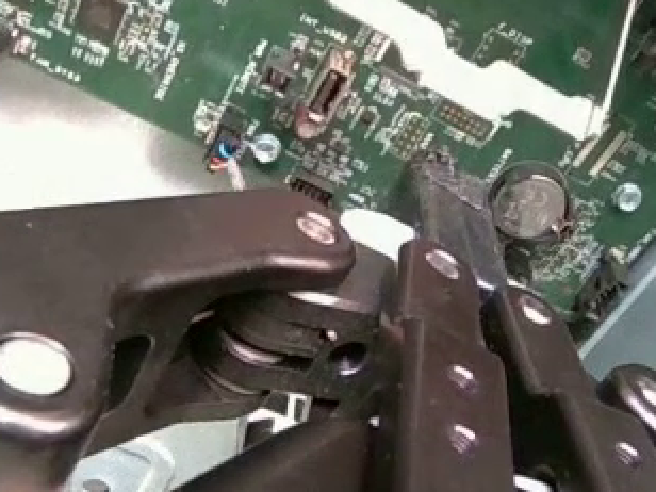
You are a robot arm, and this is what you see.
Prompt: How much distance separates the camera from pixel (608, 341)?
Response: It's roughly 9.6 inches from the lens.

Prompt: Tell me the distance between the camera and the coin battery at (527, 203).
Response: Roughly 9.1 inches from the viewpoint.

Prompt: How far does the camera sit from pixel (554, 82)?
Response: Around 8.5 inches.

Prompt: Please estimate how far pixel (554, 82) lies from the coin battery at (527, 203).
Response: Best guess: 1.3 inches.

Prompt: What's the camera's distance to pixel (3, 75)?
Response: 9.5 inches, roughly.

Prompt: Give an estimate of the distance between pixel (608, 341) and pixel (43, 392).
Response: Straight line: 8.1 inches.

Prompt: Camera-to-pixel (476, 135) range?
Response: That's 8.9 inches.

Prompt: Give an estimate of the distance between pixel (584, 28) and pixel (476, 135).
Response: Approximately 1.5 inches.

